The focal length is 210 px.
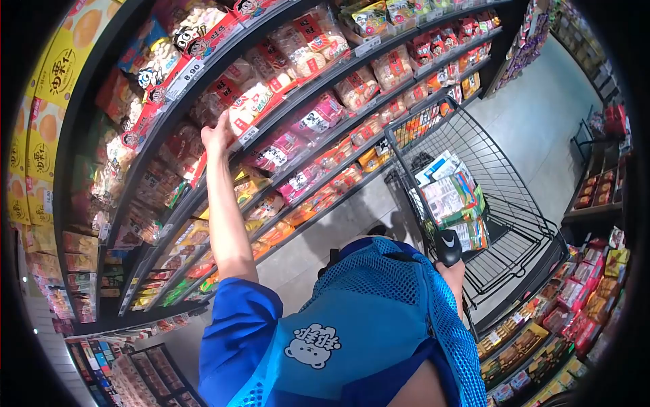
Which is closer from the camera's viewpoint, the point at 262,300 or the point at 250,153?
the point at 262,300

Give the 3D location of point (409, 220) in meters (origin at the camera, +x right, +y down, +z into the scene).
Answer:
(0.585, 0.137, 1.311)

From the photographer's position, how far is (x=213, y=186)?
0.380 meters

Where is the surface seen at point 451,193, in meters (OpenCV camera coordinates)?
(0.518, -0.027, 0.716)

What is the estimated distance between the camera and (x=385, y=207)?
54.42 inches

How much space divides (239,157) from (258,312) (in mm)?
442

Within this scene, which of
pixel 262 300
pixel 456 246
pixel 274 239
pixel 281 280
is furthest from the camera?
pixel 281 280

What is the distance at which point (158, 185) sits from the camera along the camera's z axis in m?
0.512

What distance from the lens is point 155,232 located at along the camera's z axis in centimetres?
57.6

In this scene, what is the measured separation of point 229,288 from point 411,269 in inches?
11.68

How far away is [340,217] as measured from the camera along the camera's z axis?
1443mm

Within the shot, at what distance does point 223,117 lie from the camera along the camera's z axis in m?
0.415

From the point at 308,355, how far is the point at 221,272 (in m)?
0.238

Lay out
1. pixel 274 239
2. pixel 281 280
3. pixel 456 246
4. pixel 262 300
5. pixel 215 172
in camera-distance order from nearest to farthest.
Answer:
pixel 262 300
pixel 215 172
pixel 456 246
pixel 274 239
pixel 281 280

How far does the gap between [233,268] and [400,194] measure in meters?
1.257

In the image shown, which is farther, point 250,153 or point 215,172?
point 250,153

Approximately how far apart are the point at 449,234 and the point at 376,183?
0.993 m

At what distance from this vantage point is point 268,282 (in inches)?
62.09

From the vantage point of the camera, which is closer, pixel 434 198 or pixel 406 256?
pixel 406 256

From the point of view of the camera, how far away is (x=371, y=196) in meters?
1.408

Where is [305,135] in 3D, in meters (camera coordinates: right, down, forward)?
(-0.056, -0.215, 0.668)

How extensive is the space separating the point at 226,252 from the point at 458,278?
509 mm

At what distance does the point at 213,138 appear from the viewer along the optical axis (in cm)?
39.3
